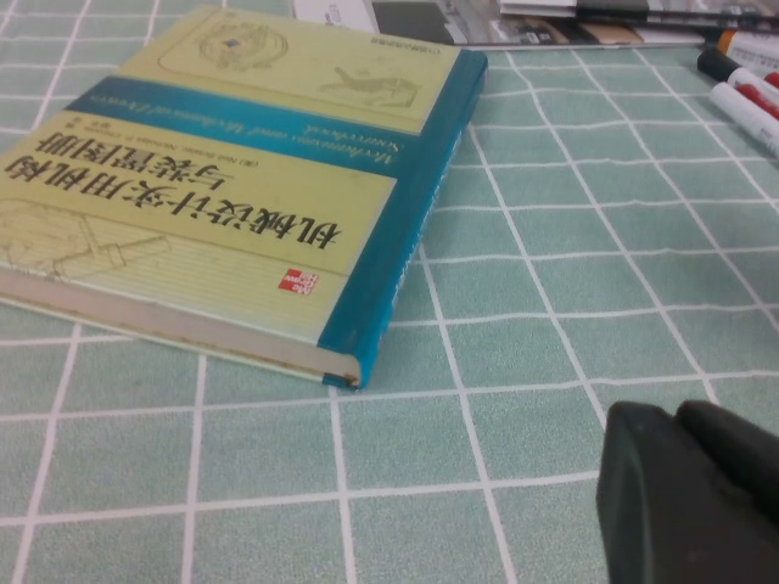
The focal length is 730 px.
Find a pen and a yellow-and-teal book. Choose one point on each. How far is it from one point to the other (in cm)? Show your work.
Pen: at (756, 122), depth: about 43.7 cm
Yellow-and-teal book: at (228, 201), depth: about 32.5 cm
Difference in the image plane: about 29.4 cm
Depth difference = 43.7 - 32.5 = 11.2 cm
Straight-line distance = sqrt(difference in the image plane^2 + depth difference^2) = sqrt(29.4^2 + 11.2^2) = 31.5 cm
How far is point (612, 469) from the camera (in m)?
0.112
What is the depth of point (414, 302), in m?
0.317
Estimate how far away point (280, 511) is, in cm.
24.0
